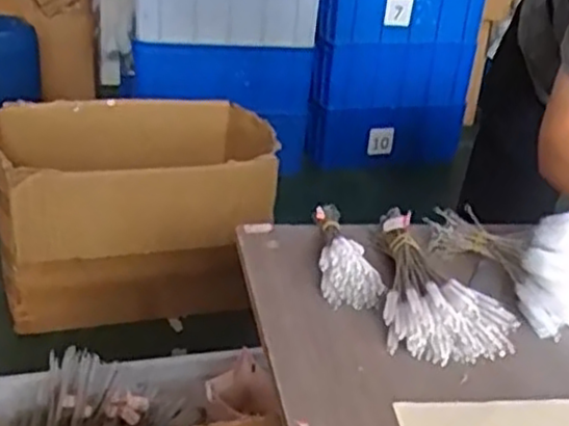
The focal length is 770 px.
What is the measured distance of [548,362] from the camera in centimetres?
70.9

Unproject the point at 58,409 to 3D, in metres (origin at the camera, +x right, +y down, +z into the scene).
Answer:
(-0.333, 0.291, 1.141)

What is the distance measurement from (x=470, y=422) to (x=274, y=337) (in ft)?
0.647

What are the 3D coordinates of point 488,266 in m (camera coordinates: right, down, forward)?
(0.230, 0.060, 0.864)

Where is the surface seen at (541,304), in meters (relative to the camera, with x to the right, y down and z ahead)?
(0.247, 0.088, 0.737)

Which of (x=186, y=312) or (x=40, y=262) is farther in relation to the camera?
(x=186, y=312)

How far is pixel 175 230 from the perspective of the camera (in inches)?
68.30

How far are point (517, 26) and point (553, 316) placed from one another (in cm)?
73.5

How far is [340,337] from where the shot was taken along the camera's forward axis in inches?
28.05

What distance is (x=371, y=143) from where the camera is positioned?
277.1 cm

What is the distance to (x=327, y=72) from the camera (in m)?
2.587

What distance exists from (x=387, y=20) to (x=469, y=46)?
347mm

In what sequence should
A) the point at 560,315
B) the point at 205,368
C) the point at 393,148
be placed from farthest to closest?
the point at 393,148, the point at 205,368, the point at 560,315

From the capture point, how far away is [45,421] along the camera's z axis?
115.9cm

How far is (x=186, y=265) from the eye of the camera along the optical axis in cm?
183.3

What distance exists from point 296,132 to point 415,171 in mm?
458

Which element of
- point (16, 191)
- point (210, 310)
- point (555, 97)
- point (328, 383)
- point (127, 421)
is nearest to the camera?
point (328, 383)

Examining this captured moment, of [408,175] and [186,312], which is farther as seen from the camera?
[408,175]

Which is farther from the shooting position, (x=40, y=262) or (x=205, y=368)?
(x=40, y=262)

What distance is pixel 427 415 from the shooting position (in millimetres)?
618

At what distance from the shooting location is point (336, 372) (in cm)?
66.4

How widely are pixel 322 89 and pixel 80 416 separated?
169.9 cm

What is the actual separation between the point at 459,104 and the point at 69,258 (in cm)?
163.8
